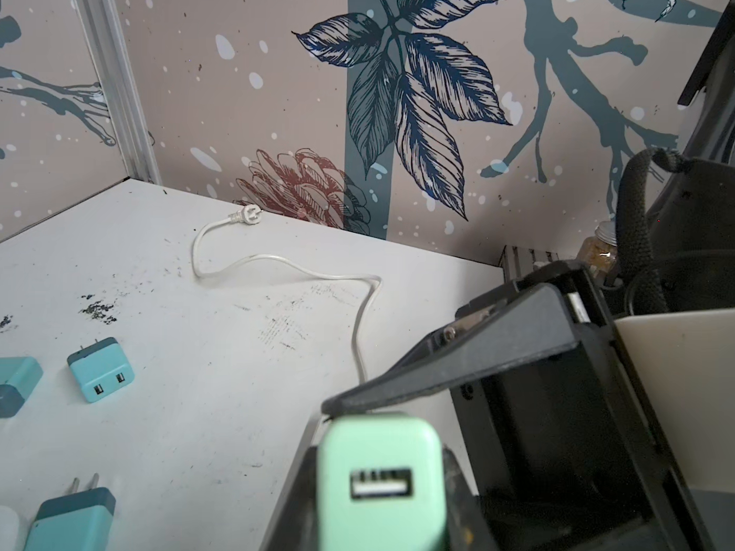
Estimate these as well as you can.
What depth would a depth sensor at the camera report for the spot at pixel (219, 102)? Answer: Approx. 608 mm
Let me know how far beyond the spot at pixel (366, 303) the spot at pixel (571, 207) sits along the viewing direction. Answer: Approx. 76 mm
What's the distance to the spot at pixel (285, 174) from the camera position? Answer: Approx. 655 mm
How far is the spot at pixel (362, 392) away from the spot at pixel (285, 174)? Answer: Approx. 616 mm
